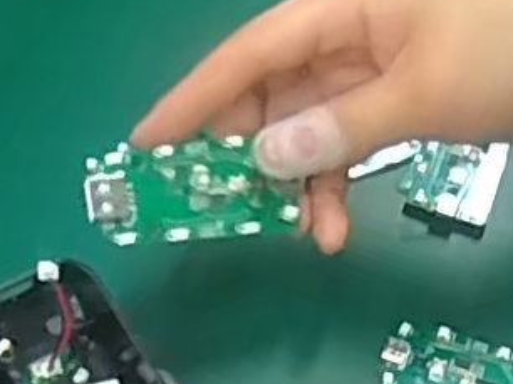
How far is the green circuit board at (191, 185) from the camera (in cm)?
30.0
